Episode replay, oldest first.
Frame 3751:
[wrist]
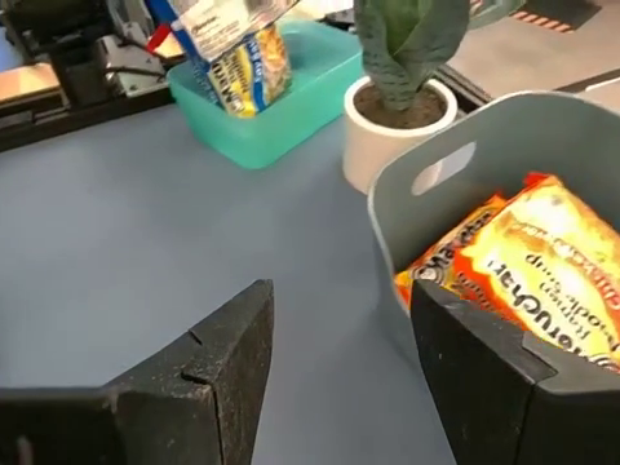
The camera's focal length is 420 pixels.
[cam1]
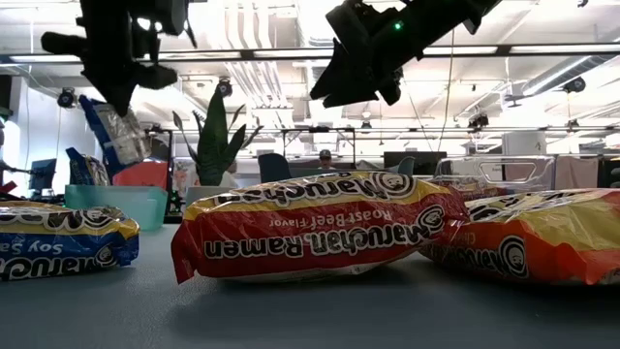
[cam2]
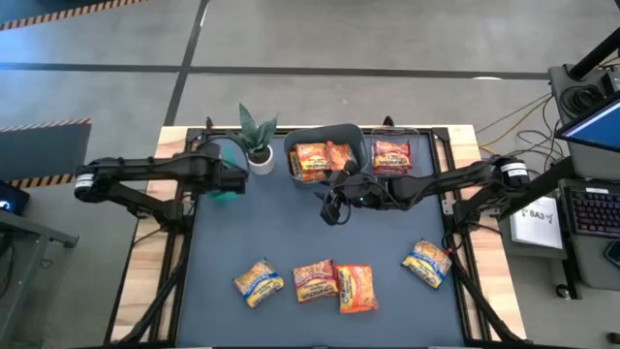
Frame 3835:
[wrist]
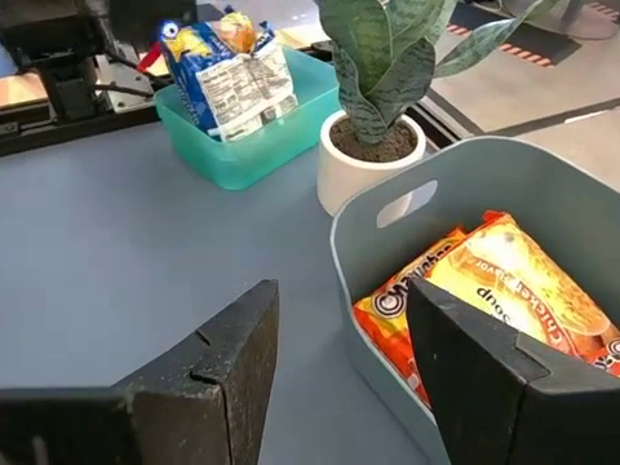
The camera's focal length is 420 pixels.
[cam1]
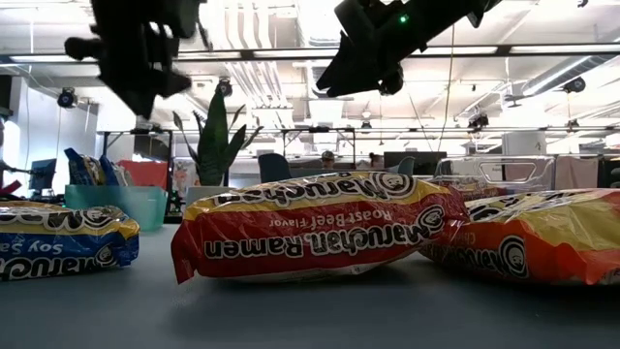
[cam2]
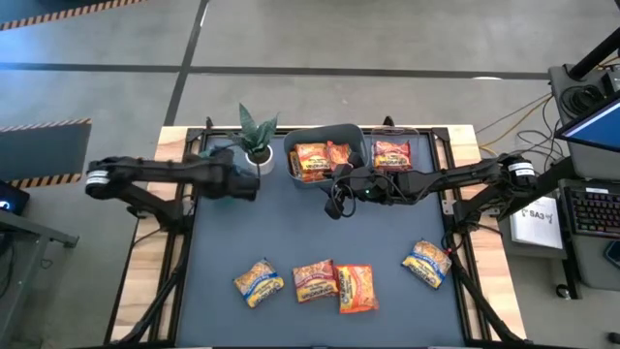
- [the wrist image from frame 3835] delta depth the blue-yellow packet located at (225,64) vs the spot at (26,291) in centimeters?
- Approx. 6.3 centimetres
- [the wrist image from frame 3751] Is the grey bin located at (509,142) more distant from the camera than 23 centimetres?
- Yes
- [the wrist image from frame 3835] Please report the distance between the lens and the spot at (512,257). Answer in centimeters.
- Approx. 28.1 centimetres
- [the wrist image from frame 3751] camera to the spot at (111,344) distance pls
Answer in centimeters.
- Approx. 29.6 centimetres
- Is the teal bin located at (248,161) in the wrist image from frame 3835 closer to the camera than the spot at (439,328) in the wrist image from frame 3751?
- No
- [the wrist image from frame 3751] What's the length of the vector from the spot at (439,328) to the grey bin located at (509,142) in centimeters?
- Approx. 24.3 centimetres
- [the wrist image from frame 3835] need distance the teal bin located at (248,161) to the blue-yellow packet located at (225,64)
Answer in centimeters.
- Approx. 9.6 centimetres
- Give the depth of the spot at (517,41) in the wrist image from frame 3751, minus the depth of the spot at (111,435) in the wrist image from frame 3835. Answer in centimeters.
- 228.1 centimetres
